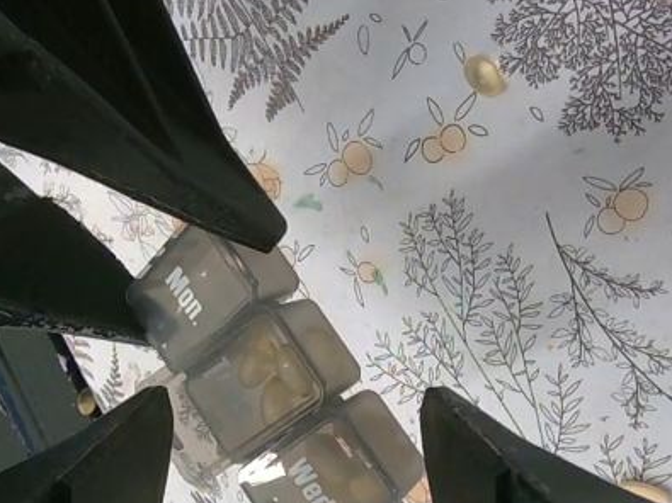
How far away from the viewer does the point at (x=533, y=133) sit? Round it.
9 in.
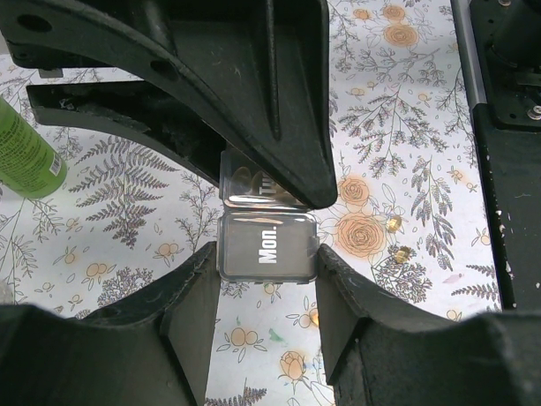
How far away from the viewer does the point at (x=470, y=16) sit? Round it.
16 in.
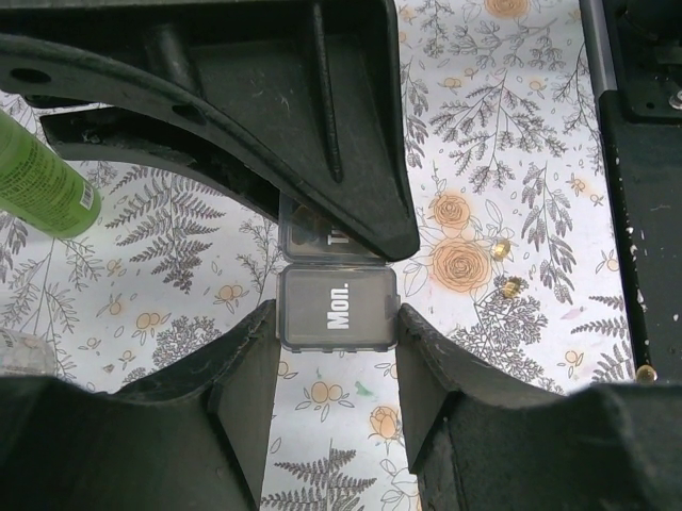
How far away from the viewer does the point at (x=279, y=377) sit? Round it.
11 in.
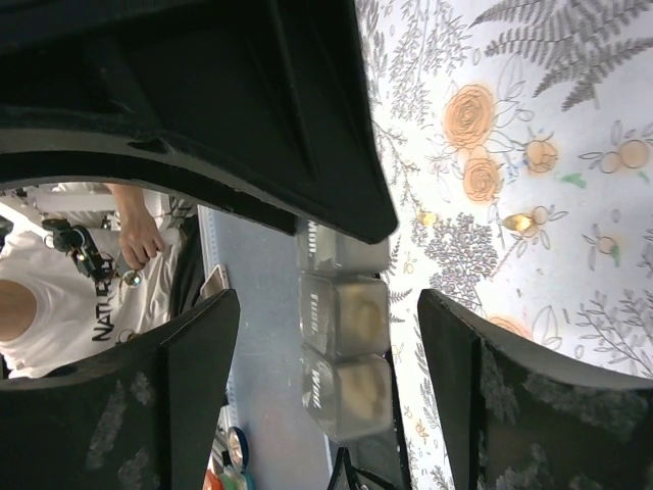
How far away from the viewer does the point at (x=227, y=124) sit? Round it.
4 in.
